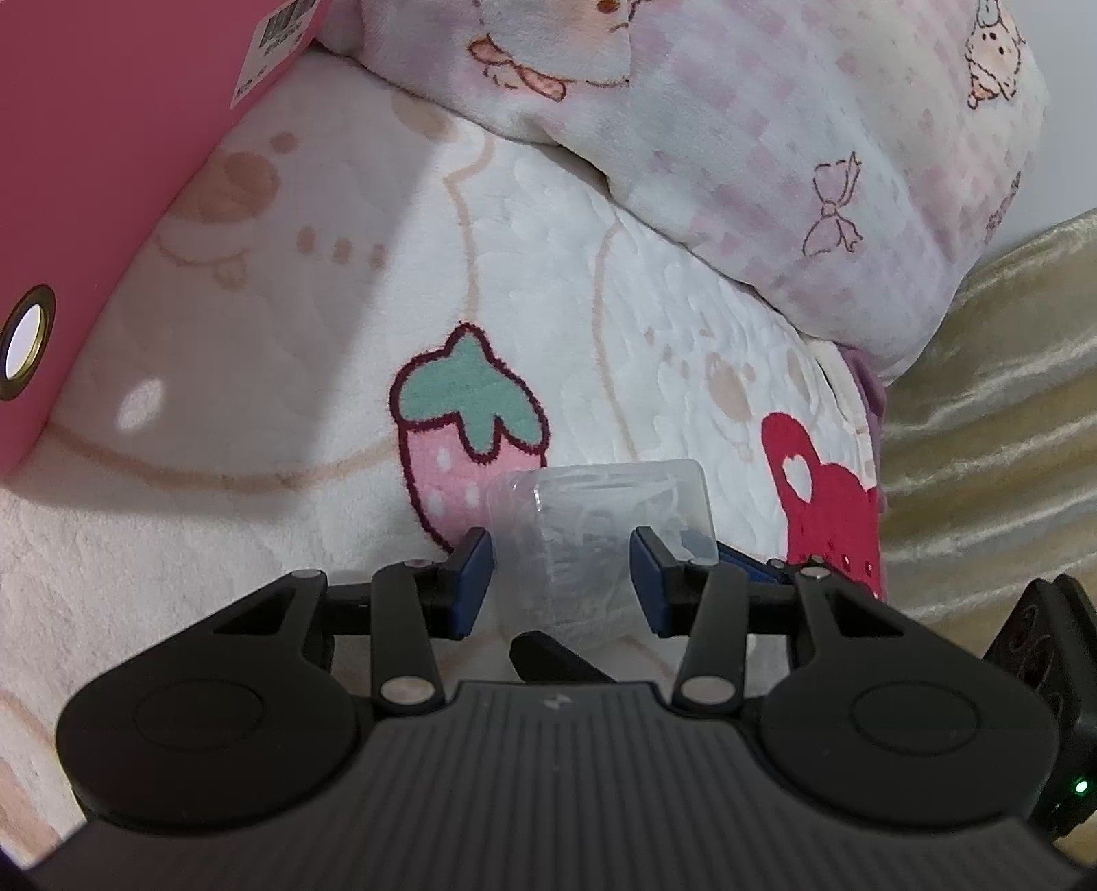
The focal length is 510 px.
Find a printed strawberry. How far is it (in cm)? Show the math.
Position in the image: (470, 422)
Endpoints: (403, 366), (493, 479)
Span in the image = √((493 - 403)² + (479 - 366)²) = 144 px
True span ≈ 4.7 cm
Depth = focal length × true span / span in the image = 510 × 4.7 / 144 = 16.6 cm
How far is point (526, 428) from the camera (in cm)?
18.1
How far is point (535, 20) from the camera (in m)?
0.17
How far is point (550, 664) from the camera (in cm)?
12.9
